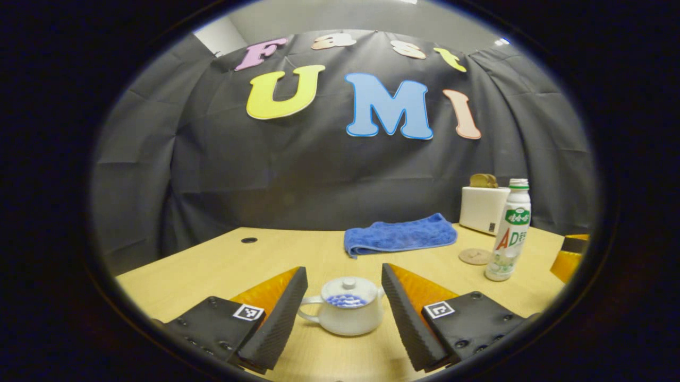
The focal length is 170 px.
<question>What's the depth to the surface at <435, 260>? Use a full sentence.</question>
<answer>Along the camera's viewing axis, the surface at <435, 260> is 13 inches out.</answer>
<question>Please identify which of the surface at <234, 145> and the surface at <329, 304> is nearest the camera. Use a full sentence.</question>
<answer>Between the surface at <234, 145> and the surface at <329, 304>, the one closer to the camera is the surface at <329, 304>.</answer>
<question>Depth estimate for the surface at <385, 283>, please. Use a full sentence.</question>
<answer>The camera sees the surface at <385, 283> at a depth of 5 inches.</answer>
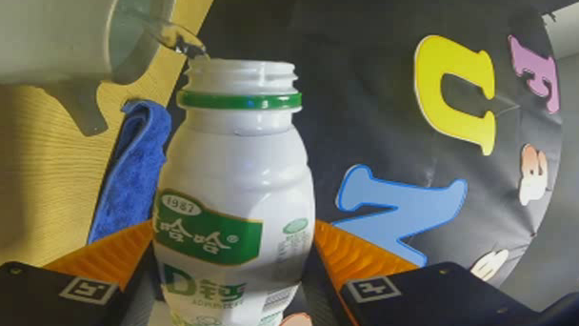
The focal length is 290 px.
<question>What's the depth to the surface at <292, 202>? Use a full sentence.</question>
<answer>Along the camera's viewing axis, the surface at <292, 202> is 4 inches out.</answer>
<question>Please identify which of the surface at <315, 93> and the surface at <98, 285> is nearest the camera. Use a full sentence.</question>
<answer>Between the surface at <315, 93> and the surface at <98, 285>, the one closer to the camera is the surface at <98, 285>.</answer>
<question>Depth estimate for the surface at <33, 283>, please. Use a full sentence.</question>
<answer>The camera sees the surface at <33, 283> at a depth of 2 inches.</answer>
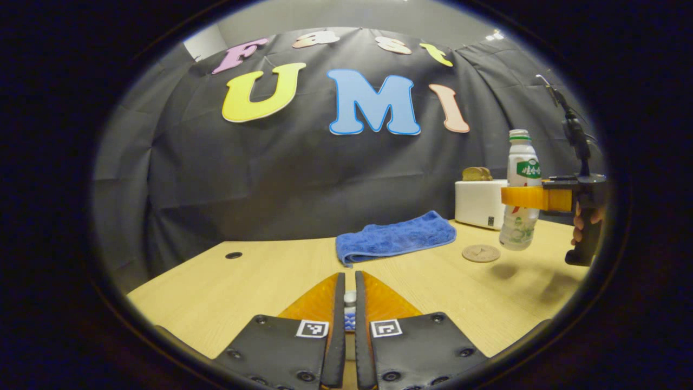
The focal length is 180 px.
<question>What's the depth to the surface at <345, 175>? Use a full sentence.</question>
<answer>Along the camera's viewing axis, the surface at <345, 175> is 22 inches out.</answer>
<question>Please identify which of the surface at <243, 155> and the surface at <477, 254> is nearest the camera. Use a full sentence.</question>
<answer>Between the surface at <243, 155> and the surface at <477, 254>, the one closer to the camera is the surface at <477, 254>.</answer>
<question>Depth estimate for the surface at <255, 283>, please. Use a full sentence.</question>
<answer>The camera sees the surface at <255, 283> at a depth of 11 inches.</answer>
